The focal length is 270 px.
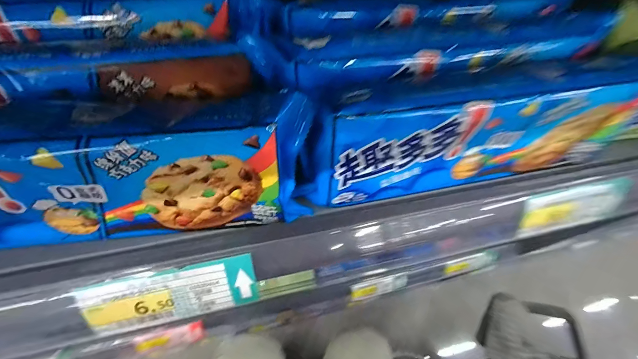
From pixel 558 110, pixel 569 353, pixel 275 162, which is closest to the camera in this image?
pixel 275 162

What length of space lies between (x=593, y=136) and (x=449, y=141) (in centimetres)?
12.2

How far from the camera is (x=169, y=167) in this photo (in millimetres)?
120

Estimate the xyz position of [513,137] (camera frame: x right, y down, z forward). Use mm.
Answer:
(115, -25, 162)

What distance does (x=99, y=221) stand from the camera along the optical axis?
0.461 ft

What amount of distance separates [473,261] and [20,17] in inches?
24.98

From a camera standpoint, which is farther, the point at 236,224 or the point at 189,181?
the point at 236,224

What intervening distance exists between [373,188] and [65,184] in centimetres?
15.3

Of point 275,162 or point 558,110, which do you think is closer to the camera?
point 275,162

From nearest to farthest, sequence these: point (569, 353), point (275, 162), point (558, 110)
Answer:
point (275, 162) < point (558, 110) < point (569, 353)

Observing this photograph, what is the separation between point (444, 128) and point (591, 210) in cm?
18.1

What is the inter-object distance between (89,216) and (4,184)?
1.28 inches

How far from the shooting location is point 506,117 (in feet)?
0.477

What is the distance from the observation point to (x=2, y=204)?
0.404 feet

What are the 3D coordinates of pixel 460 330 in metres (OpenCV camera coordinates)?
(0.451, 0.479, 0.867)

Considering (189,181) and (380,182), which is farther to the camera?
(380,182)

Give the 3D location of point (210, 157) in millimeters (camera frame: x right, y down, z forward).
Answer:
(-48, -10, 120)

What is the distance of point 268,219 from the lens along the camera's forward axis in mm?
155

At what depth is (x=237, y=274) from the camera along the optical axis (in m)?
0.166

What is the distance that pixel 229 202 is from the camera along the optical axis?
0.146 m

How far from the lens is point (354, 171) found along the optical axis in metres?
0.151

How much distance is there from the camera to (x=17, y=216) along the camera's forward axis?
130 mm

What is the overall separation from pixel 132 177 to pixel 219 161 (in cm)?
3.9
